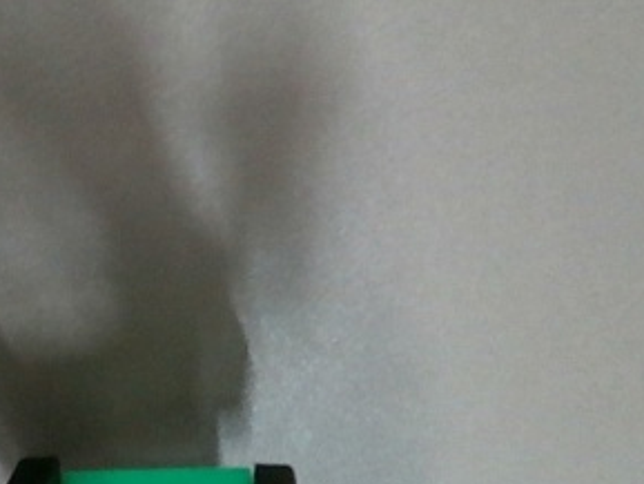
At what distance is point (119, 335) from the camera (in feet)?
0.530

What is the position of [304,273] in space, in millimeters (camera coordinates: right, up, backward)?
(-4, -6, -165)

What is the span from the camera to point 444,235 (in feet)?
0.553

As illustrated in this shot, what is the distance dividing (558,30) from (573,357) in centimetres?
7.0

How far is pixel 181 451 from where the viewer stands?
176mm

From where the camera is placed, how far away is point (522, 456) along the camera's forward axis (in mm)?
197

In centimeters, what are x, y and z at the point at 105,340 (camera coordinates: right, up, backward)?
(-4.1, -1.9, -16.1)

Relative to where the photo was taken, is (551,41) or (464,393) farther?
(464,393)

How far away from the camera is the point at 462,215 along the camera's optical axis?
16.8cm

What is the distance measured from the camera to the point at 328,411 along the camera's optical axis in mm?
180

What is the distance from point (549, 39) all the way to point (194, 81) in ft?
0.206

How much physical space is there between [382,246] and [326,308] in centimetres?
1.6

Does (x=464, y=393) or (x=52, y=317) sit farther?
(x=464, y=393)

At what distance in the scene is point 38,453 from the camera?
0.169 metres

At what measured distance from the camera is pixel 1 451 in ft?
0.546

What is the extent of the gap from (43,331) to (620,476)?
133mm

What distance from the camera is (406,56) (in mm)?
152

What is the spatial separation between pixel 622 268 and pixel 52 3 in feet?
0.398

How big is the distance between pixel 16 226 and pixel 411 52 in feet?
0.247

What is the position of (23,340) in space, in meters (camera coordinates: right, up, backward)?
(-0.056, -0.018, -0.157)
